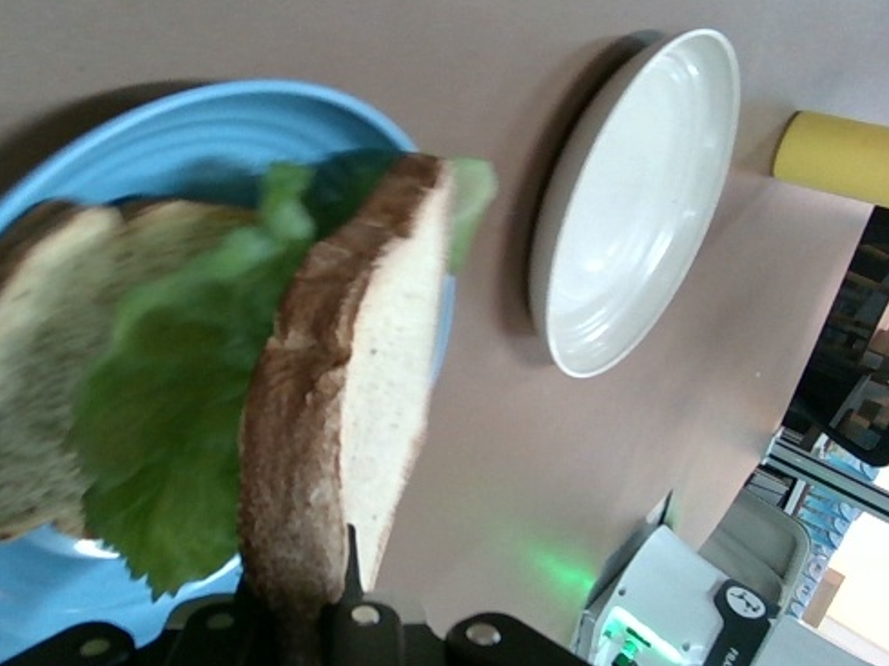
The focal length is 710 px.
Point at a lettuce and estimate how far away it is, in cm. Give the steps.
Position in the image: (193, 401)
Edge pixels: (123, 554), (280, 165)
Apparent size = √((280 − 123)² + (554 − 165)²) = 419 px
Actual size ≈ 10.8 cm
Distance = focal length × actual size ÷ apparent size = 710 × 10.8 ÷ 419 = 18.3 cm
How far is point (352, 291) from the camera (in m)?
0.136
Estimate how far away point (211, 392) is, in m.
0.166
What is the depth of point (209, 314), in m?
0.170
